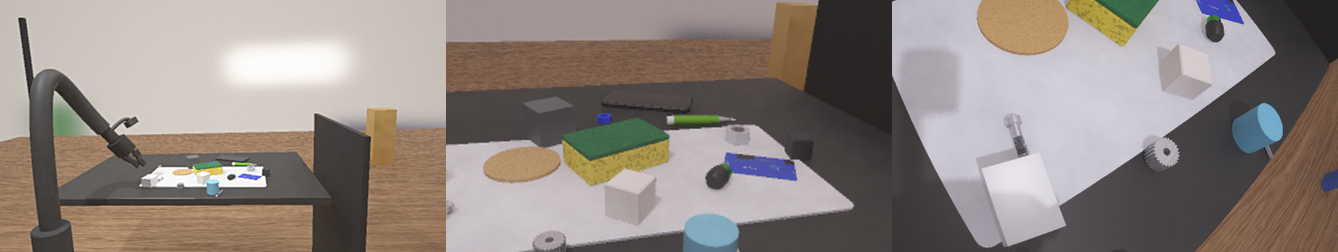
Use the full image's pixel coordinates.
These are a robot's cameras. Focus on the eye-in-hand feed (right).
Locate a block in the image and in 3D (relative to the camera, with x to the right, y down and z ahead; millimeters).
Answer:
(1021,199), at (-56, 45, 184)

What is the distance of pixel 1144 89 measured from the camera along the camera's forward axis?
29.8 cm

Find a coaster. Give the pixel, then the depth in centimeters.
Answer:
(1022, 19), 26.8 centimeters

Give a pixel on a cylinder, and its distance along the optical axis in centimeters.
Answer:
[1257, 128], 29.8 centimeters

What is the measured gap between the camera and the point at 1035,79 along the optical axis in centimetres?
25.4

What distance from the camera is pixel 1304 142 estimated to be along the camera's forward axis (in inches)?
58.50

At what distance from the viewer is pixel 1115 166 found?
0.833ft

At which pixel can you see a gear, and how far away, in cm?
(1161, 155), 25.7 cm

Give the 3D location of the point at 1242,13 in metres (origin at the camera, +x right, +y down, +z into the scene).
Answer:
(0.198, -0.171, 0.441)

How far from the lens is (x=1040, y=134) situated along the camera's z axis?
23.8cm

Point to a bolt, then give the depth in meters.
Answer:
(1017, 134), 0.220 meters

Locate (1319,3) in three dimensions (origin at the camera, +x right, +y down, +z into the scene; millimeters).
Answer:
(457, -266, 570)

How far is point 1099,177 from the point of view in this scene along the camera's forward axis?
9.62 inches

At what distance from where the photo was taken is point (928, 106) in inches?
8.20

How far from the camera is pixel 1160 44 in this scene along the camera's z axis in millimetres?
332
